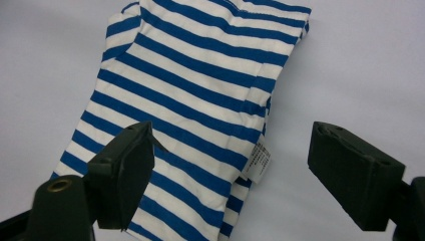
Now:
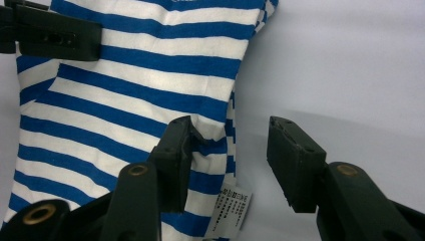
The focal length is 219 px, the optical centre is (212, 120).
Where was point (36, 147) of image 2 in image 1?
[107, 95]
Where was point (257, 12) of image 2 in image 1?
[300, 30]
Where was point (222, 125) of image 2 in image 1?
[268, 95]
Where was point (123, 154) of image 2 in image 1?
[182, 111]
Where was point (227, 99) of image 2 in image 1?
[275, 78]
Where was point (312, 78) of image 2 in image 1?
[324, 85]
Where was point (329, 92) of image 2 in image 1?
[334, 97]
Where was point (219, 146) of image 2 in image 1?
[261, 111]
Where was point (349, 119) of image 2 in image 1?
[345, 117]
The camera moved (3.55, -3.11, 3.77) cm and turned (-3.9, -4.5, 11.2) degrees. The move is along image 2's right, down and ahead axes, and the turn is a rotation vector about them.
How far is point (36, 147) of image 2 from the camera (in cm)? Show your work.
Same point in image 1: (107, 95)
Lens distortion: small
With the camera's turn undone = (107, 95) rotated by (3.9, 4.5, -11.2) degrees = (123, 100)
Shift in x = 123 - 36 = 87 px
Pixels from centre = 123 - 212 = -89 px
Depth = (focal length * move right - pixels from centre * move ahead) / shift = (219 * 3.55 - (-89) * 3.77) / 87 = (777.45 - (-335.53)) / 87 = 1112.98 / 87 = 12.8 cm
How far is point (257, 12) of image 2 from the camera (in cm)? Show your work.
Same point in image 1: (300, 30)
Lens distortion: small
With the camera's turn undone = (300, 30) rotated by (3.9, 4.5, -11.2) degrees = (302, -10)
Shift in x = 302 - 257 = 45 px
Pixels from centre = 302 - 212 = 90 px
Depth = (focal length * move right - pixels from centre * move ahead) / shift = (219 * 3.55 - 90 * 3.77) / 45 = (777.45 - 339.3) / 45 = 438.15 / 45 = 9.7 cm
